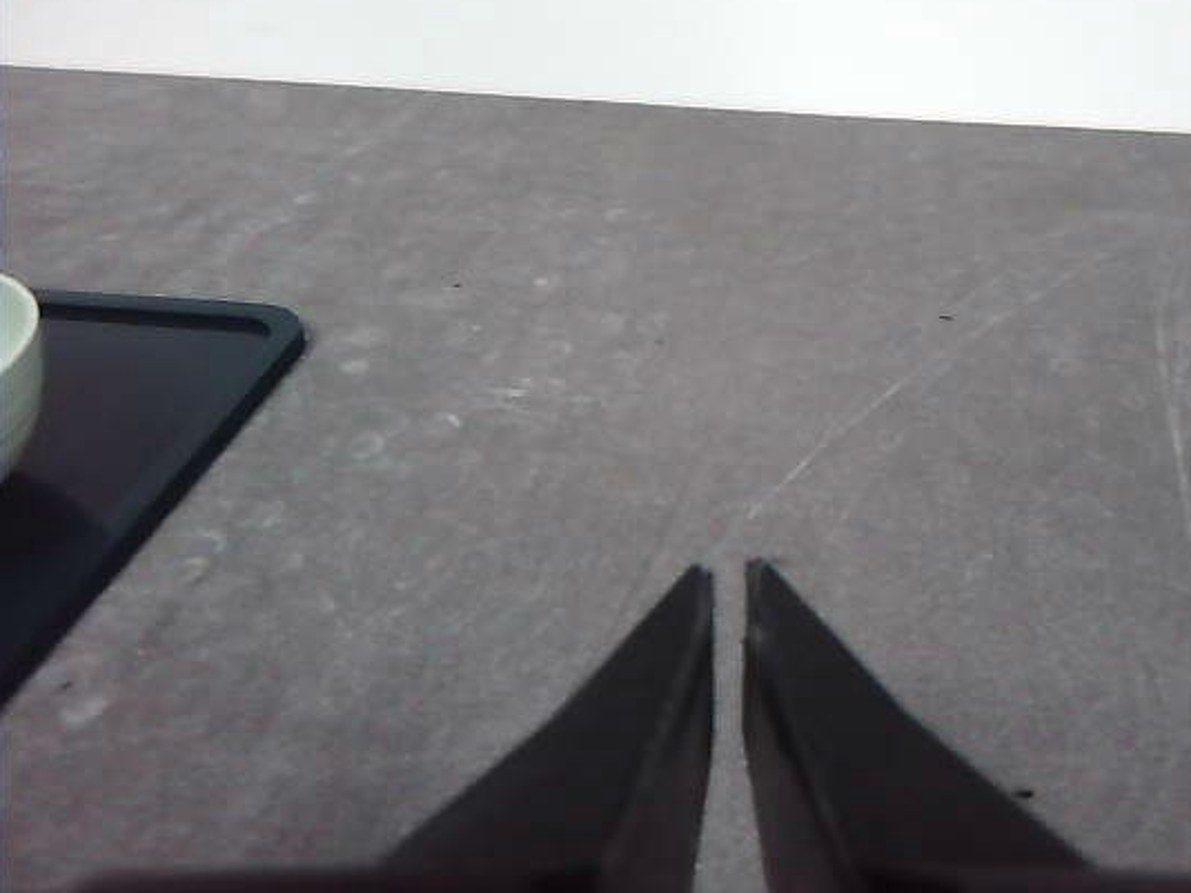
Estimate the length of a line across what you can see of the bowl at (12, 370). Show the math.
Physical span ≈ 5.6 cm
Edges: (20, 283), (20, 457)
Apparent span = 457 - 283 = 174 px
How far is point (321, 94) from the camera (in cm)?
70.0
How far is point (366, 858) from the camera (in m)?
0.228
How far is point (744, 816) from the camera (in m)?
0.241
